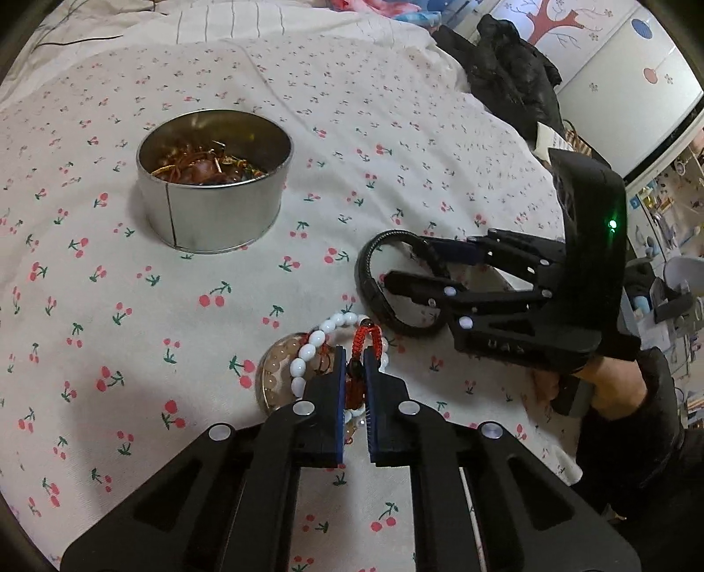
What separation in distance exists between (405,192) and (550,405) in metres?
0.243

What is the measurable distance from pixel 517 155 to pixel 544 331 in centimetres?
57.0

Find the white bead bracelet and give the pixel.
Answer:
(307, 351)

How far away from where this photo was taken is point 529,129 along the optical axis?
1.893ft

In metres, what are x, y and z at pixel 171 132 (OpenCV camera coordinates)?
(-0.120, -0.104, 0.131)

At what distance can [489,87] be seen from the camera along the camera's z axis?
56.9 centimetres

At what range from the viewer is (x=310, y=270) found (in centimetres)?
16.3

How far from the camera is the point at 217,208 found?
0.122 m

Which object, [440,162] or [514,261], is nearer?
[514,261]

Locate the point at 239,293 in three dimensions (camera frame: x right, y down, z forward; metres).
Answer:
(-0.060, 0.003, 0.138)

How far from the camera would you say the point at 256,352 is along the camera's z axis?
0.132 m

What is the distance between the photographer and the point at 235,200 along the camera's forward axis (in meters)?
0.124

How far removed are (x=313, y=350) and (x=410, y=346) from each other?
6.8cm

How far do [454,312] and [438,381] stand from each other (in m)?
0.052

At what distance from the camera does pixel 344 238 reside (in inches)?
7.21

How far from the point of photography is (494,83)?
0.553 m

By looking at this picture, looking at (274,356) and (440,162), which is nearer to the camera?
(274,356)

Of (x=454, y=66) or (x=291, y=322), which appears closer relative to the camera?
(x=291, y=322)
